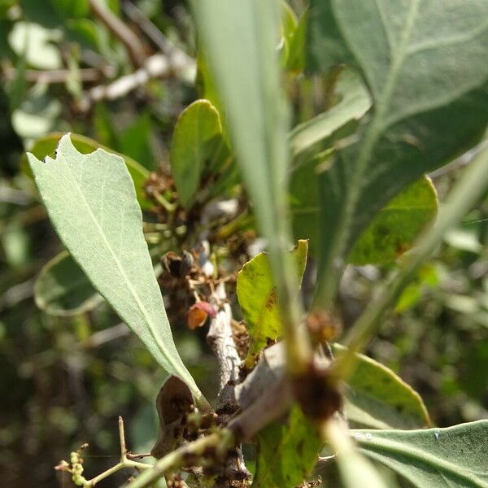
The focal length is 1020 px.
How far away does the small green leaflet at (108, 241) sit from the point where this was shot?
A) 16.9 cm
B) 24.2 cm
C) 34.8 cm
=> A
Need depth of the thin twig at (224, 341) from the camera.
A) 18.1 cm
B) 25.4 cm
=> A
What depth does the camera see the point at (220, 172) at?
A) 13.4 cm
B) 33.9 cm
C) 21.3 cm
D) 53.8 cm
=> C
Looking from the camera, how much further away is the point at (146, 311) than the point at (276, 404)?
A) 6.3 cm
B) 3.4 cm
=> B
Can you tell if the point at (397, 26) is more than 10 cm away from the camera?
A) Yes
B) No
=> A
